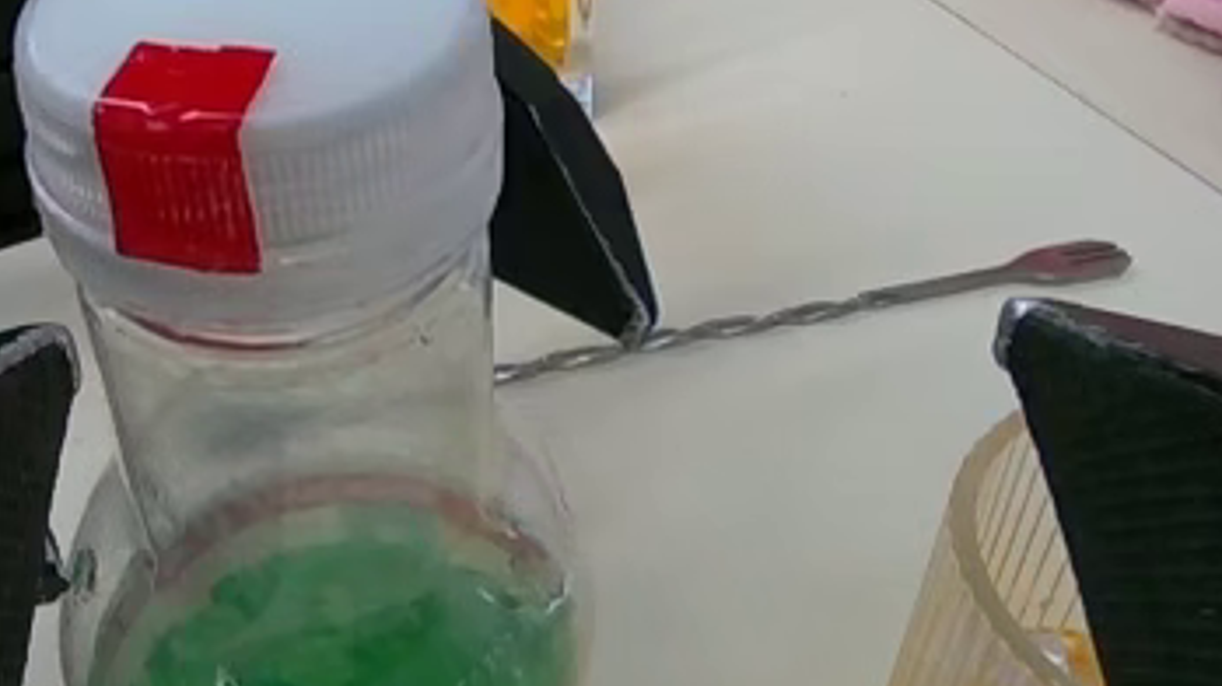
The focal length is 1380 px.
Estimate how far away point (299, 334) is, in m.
0.108
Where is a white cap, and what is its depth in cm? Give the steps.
Location: (257, 78)
Edges: (29, 144), (490, 78)
Span in the image = √((490 - 29)² + (144 - 78)²) = 466 px
Actual span ≈ 3.5 cm
Distance from the camera = focal length × actual span / span in the image = 1380 × 3.5 / 466 = 10.4 cm
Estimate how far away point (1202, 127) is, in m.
0.406
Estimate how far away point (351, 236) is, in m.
0.100
